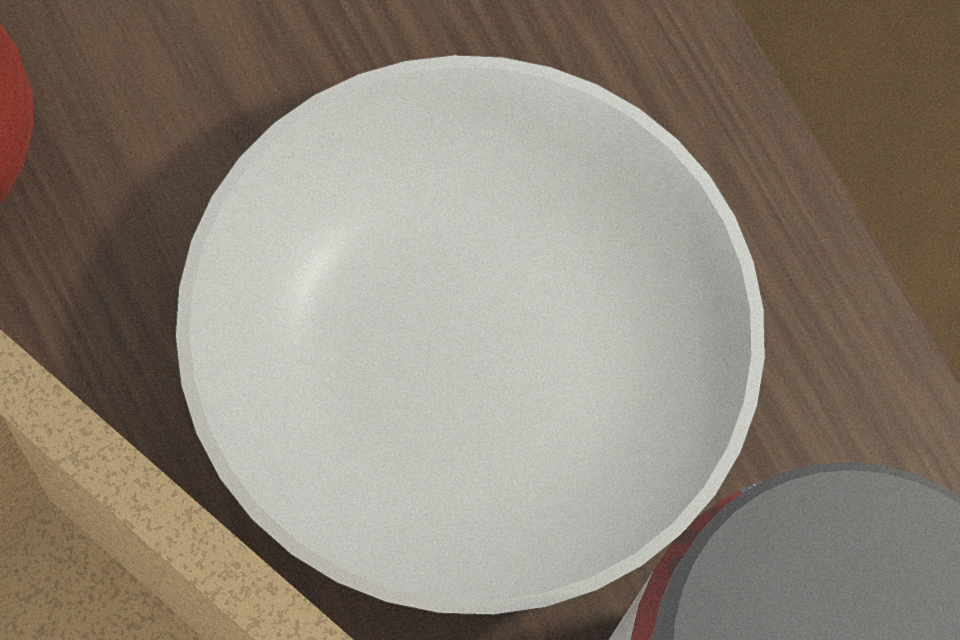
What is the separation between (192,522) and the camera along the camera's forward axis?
409 millimetres

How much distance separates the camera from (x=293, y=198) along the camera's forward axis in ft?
1.627

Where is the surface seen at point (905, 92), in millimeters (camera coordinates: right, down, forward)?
(245, -131, 1210)

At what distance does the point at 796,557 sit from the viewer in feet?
1.160

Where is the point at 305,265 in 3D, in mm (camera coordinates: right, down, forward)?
(-41, -13, 499)

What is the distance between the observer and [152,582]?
459 mm

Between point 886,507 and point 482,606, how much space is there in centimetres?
12.3

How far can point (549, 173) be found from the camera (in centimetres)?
50.7

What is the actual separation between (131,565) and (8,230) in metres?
0.094

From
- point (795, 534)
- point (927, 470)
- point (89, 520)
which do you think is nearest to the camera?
point (795, 534)

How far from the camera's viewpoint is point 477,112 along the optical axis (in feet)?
1.650

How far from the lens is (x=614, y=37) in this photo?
1.745 feet

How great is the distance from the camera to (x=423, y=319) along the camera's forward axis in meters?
0.500

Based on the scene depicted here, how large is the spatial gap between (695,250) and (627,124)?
34 millimetres

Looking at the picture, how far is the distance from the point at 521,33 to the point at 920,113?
720 mm

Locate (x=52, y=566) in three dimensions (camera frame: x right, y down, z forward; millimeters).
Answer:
(-97, 56, 477)

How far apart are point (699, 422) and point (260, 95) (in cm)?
13.7

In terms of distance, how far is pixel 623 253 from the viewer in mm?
504

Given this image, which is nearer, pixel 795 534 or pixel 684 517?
pixel 795 534

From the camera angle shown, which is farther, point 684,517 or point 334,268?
point 334,268

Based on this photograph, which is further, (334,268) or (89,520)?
(334,268)

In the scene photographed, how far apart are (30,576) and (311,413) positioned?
0.074m

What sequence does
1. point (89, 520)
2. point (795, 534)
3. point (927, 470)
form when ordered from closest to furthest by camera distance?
point (795, 534) < point (89, 520) < point (927, 470)
